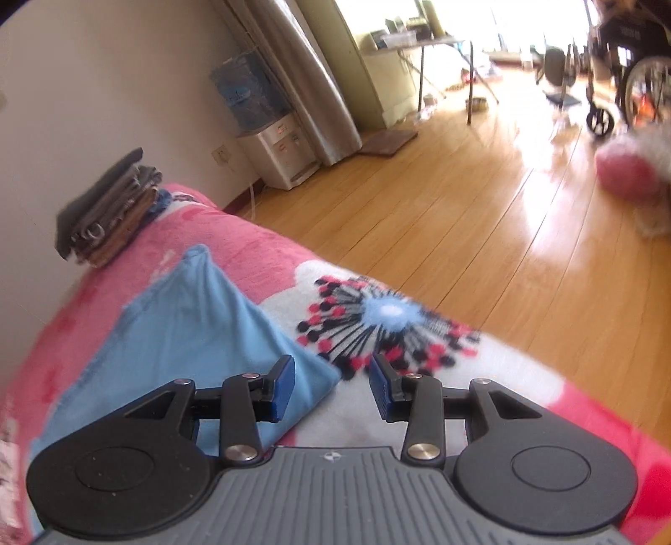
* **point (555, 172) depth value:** 92.7 centimetres
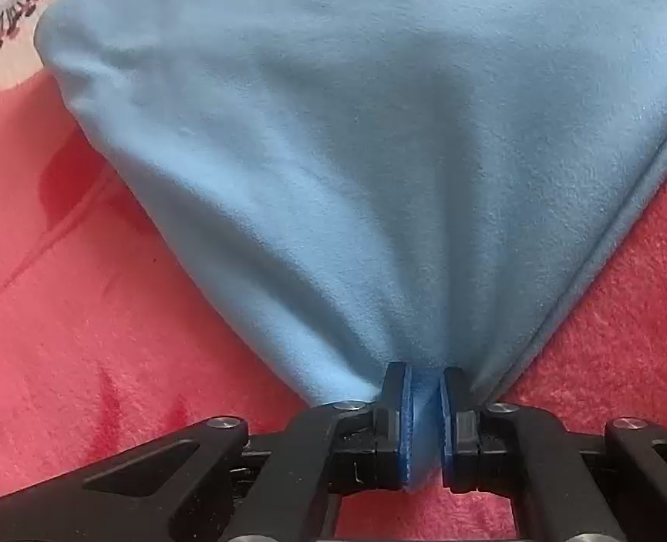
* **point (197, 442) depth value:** 9.2 centimetres
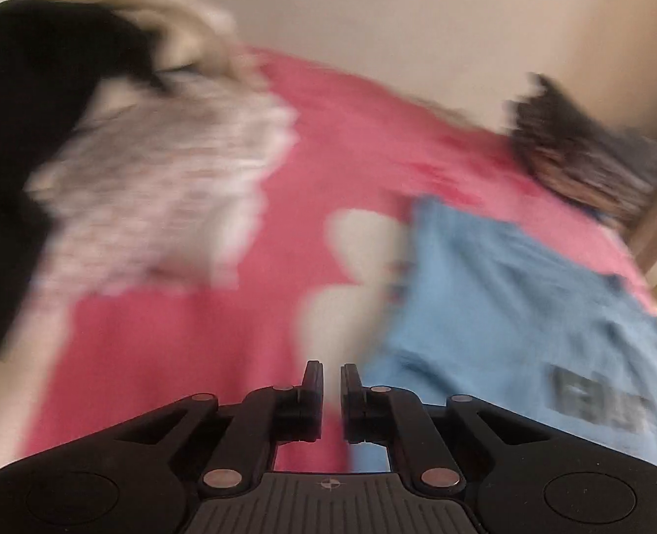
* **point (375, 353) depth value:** 22.1 centimetres
